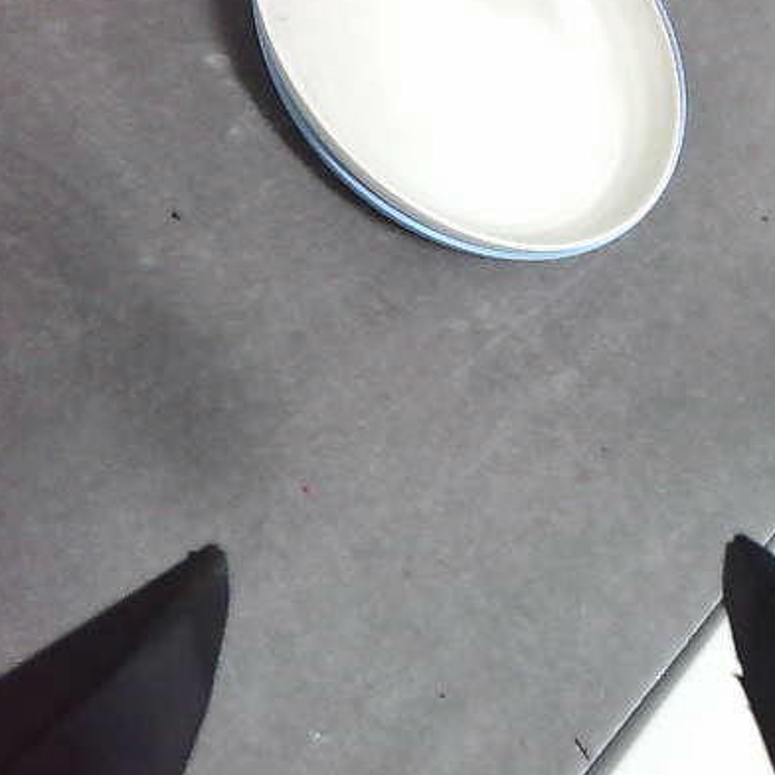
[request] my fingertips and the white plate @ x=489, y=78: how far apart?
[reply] 318 millimeters
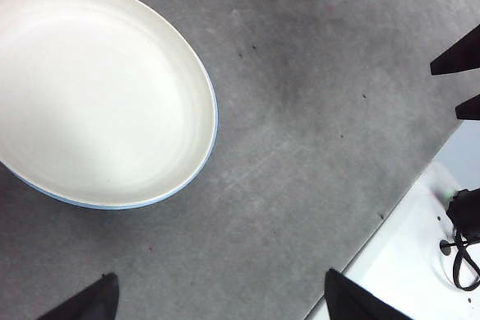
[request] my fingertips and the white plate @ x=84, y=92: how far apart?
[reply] 259 millimeters
